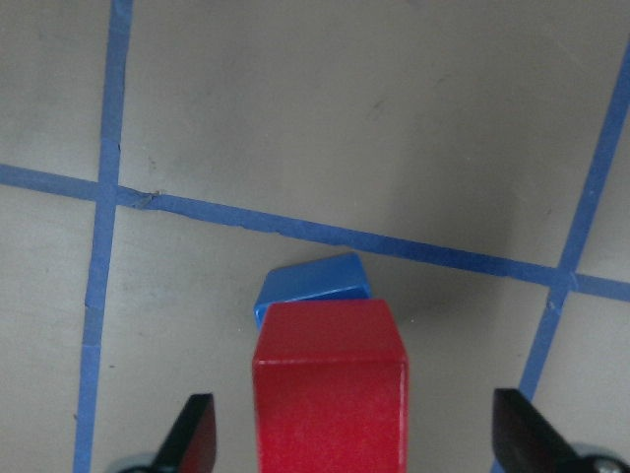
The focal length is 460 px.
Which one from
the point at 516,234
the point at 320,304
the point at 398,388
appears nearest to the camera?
the point at 398,388

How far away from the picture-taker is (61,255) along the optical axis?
236 millimetres

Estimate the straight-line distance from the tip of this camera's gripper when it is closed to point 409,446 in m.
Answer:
0.124

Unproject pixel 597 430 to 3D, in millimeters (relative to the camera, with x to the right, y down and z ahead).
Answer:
(158, 109, 257)

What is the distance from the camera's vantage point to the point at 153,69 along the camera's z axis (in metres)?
0.215

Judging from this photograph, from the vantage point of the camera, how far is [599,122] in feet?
0.717

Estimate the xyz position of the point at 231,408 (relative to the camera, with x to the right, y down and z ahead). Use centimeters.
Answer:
(-4.8, 9.6, 25.5)

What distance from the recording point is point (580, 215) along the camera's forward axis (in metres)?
0.229

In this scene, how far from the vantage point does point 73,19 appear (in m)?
0.210

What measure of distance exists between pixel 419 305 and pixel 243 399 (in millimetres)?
110

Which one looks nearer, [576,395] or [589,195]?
[589,195]

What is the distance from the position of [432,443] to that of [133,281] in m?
0.188

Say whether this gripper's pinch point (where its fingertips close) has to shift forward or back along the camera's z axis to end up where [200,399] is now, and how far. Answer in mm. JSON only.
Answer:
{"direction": "back", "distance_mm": 20}

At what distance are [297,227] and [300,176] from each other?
0.083ft

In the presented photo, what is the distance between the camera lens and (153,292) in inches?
9.45

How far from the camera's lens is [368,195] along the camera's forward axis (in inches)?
8.95

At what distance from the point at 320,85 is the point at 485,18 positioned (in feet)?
0.265

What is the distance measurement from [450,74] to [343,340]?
0.137 m

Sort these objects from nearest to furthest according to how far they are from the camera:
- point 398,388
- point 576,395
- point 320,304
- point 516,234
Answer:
point 398,388
point 320,304
point 516,234
point 576,395

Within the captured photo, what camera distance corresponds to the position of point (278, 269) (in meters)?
0.236

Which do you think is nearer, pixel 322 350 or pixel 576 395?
pixel 322 350

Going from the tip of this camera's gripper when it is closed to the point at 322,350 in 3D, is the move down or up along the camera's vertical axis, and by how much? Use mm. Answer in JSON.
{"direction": "up", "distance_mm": 21}

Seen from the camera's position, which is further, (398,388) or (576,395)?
(576,395)

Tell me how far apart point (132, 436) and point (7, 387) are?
0.243 ft

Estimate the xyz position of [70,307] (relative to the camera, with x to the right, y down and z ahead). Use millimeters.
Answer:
(-131, 38, 242)

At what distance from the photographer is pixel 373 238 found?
0.232 meters

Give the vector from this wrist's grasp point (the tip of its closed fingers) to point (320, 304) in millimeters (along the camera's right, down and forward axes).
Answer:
(-10, -31, 22)
